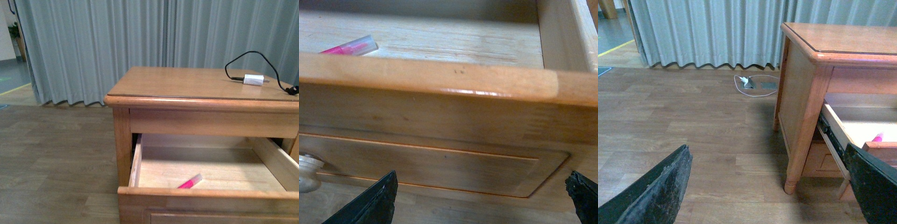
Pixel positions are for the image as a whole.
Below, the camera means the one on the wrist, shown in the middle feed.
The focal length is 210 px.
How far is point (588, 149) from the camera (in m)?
0.08
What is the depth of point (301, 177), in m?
0.12
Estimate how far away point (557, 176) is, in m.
0.11
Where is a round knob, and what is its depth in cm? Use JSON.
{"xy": [304, 170], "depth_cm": 11.8}
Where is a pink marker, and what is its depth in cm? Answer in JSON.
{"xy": [349, 48], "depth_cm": 22.4}
